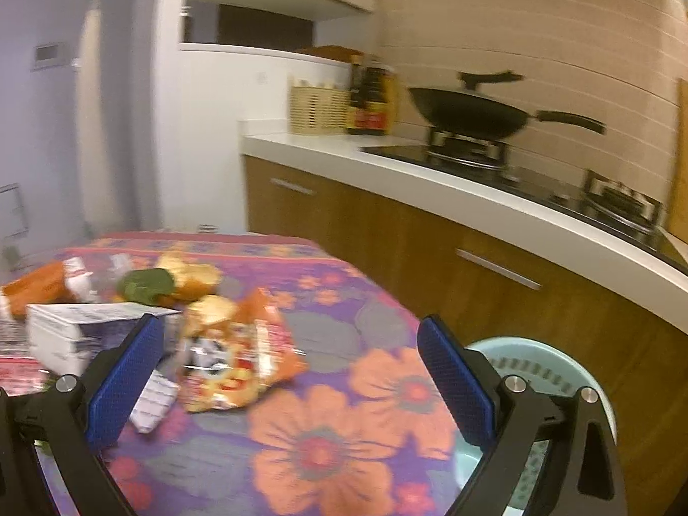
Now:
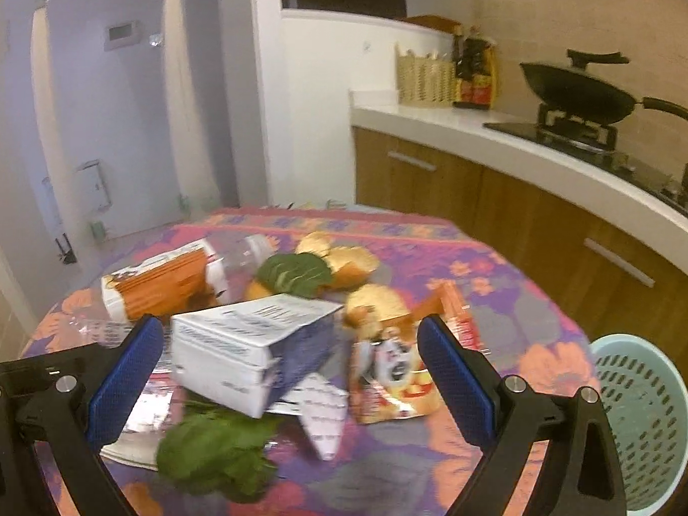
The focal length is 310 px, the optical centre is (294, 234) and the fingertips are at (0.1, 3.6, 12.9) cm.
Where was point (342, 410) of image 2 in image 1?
[168, 398]
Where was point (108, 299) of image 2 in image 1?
[0, 303]
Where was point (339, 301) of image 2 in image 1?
[180, 309]
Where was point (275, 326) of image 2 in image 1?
[97, 317]
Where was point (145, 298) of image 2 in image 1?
[21, 299]
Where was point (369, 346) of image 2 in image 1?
[188, 343]
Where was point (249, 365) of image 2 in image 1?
[66, 338]
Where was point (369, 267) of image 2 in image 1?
[210, 280]
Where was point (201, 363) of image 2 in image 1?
[42, 339]
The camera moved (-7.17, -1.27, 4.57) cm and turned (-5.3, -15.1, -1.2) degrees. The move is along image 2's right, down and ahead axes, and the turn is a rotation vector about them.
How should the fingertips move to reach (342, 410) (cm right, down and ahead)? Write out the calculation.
Match in image 1: (168, 398)
Lens distortion: too large to triangulate
Depth ≈ 17.9 cm
Right of the camera ≈ 3.2 cm
Down from the camera ≈ 11.6 cm
From the fingertips = (right, down, depth) − fingertips = (3.2, 11.6, 17.9) − (0.1, 3.6, 12.9) = (3.1, 8.0, 5.0) cm
Between the fingers? no
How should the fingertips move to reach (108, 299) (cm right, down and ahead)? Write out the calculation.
Match in image 1: (0, 303)
Lens distortion: too large to triangulate
Depth ≈ 22.1 cm
Right of the camera ≈ -15.4 cm
Down from the camera ≈ 5.5 cm
From the fingertips = (right, down, depth) − fingertips = (-15.4, 5.5, 22.1) − (0.1, 3.6, 12.9) = (-15.5, 1.9, 9.2) cm
Between the fingers? no
